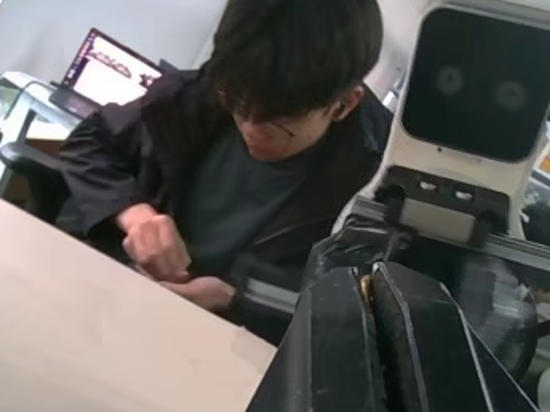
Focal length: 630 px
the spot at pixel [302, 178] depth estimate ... 912 millimetres
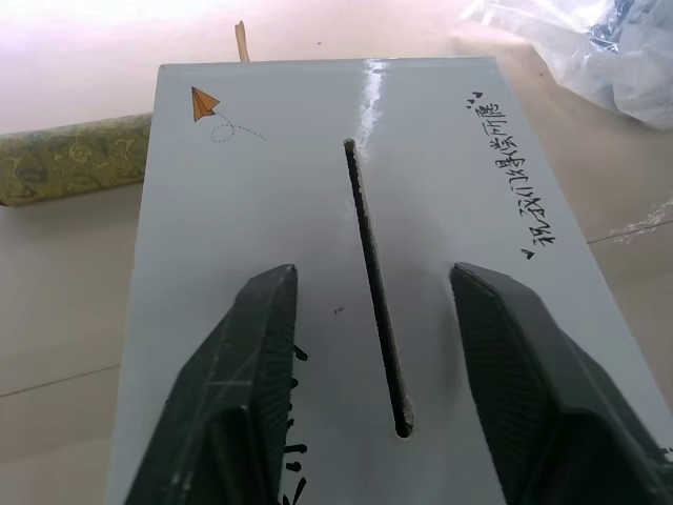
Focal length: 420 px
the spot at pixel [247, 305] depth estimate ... 90 millimetres
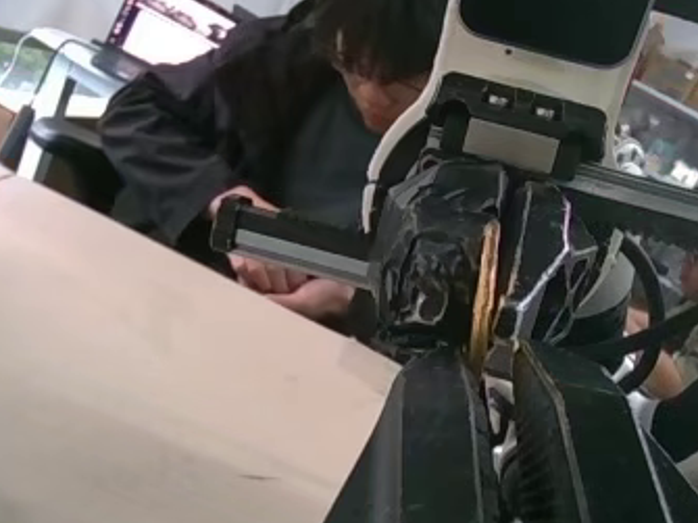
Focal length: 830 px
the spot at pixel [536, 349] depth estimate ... 90 millimetres
